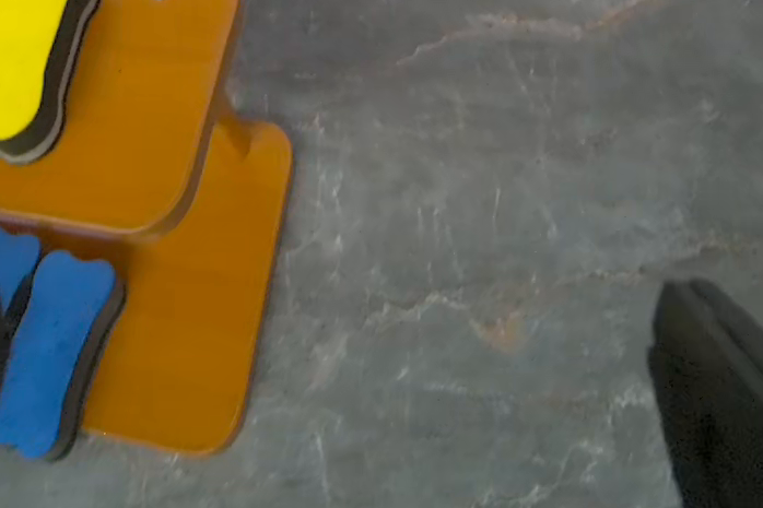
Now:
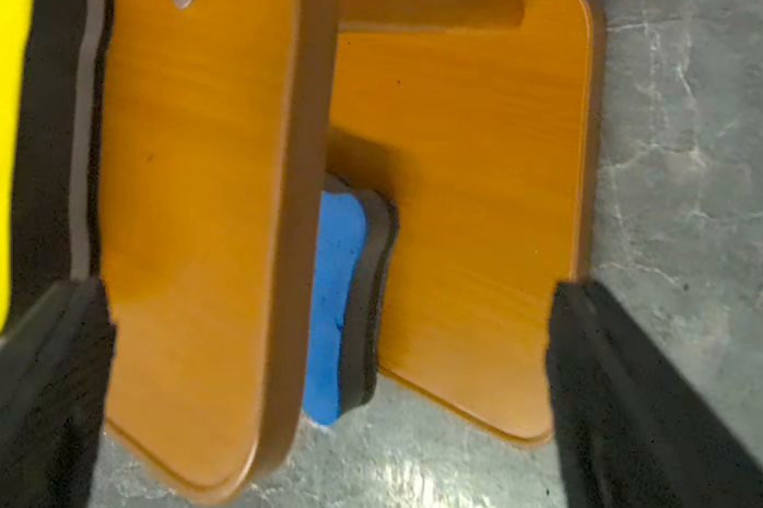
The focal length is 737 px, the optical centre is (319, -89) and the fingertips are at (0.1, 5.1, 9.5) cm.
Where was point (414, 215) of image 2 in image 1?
[141, 290]
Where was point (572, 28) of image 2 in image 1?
[279, 159]
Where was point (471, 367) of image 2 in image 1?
[163, 403]
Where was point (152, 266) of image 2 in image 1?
[110, 123]
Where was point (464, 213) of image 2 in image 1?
[182, 285]
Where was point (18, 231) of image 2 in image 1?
[46, 84]
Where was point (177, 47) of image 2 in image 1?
[146, 18]
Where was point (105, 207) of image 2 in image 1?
[74, 93]
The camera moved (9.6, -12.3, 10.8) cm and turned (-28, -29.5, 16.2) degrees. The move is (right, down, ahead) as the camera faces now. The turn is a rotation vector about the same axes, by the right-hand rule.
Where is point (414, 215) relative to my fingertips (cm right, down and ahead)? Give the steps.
In image 1: (141, 290)
Lens distortion: small
Corrected for the turn = (141, 290) rotated by (28, 29.5, -16.2) degrees = (586, -118)
Shift in y = -118 - 215 = -333 px
Pixels from centre = -118 - (-89) = -29 px
Depth = (focal length * move down - pixels from centre * move ahead) / shift = (737 * (-12.3) - (-29) * 10.8) / (-333) = (-9065.1 - (-313.2)) / (-333) = -8751.9 / (-333) = 26.3 cm
Right of the camera ≈ 3.4 cm
Down from the camera ≈ 10.2 cm
From the fingertips = (right, down, depth) - fingertips = (3.4, 10.2, 26.3) - (0.1, 5.1, 9.5) = (3.3, 5.1, 16.8) cm
Between the fingers? no
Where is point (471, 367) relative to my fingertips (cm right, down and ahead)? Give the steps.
In image 1: (163, 403)
Lens distortion: small
Corrected for the turn = (163, 403) rotated by (28, 29.5, -16.2) degrees = (631, -34)
Shift in y = -34 - 367 = -401 px
Pixels from centre = -34 - (-89) = 55 px
Depth = (focal length * move down - pixels from centre * move ahead) / shift = (737 * (-12.3) - 55 * 10.8) / (-401) = (-9065.1 - 594) / (-401) = -9659.1 / (-401) = 24.1 cm
Right of the camera ≈ 5.0 cm
Down from the camera ≈ 14.0 cm
From the fingertips = (right, down, depth) - fingertips = (5.0, 14.0, 24.1) - (0.1, 5.1, 9.5) = (4.9, 8.9, 14.6) cm
Between the fingers? no
